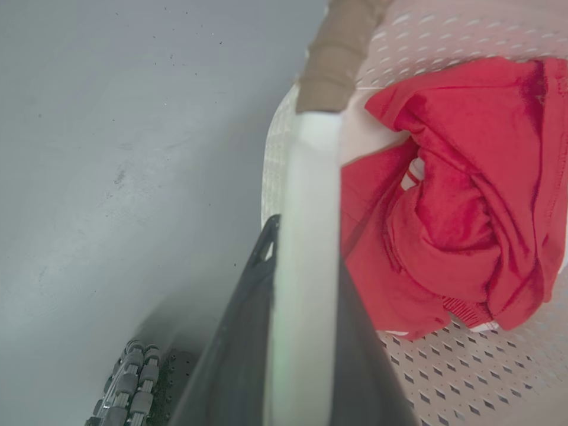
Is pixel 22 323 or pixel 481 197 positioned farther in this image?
pixel 22 323

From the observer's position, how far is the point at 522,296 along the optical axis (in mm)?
212

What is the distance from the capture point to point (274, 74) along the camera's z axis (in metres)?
0.41

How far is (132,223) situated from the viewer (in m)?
0.41

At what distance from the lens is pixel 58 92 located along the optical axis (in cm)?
36.5

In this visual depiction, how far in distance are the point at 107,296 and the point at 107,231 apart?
0.10 metres

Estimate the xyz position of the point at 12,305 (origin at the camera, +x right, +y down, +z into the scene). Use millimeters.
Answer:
(-365, 125, 398)

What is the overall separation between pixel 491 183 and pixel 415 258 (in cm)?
7.5

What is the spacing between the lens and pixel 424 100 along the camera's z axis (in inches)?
7.59

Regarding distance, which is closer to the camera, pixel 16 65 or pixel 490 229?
pixel 490 229

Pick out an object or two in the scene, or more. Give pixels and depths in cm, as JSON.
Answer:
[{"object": "red garment", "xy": [458, 195], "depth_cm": 19.9}]

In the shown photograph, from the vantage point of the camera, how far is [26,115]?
0.36 meters

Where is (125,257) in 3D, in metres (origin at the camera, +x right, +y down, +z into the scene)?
(-0.223, 0.063, 0.421)

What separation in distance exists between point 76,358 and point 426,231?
1.551 feet

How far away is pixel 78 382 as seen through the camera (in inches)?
15.32

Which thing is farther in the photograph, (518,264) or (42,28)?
(42,28)

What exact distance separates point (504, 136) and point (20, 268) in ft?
1.84

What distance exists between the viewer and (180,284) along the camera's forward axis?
0.44m
